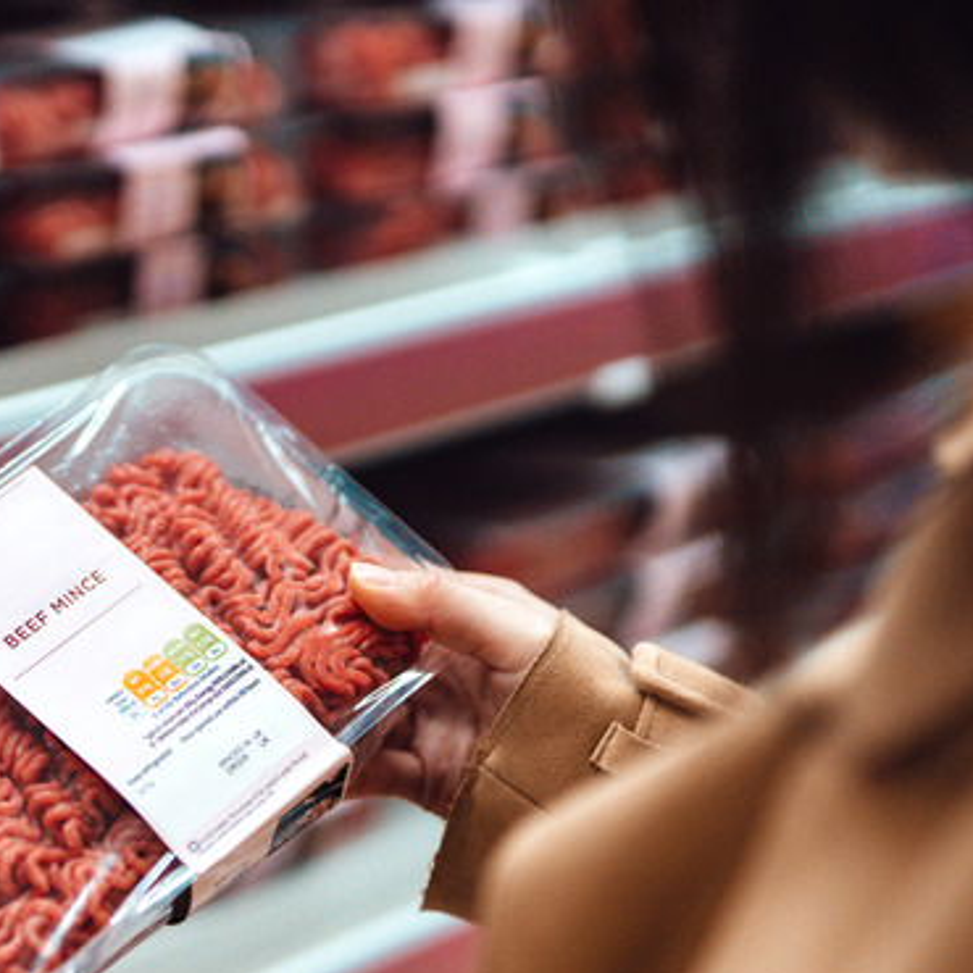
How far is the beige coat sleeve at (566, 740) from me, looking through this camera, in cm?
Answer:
97.5
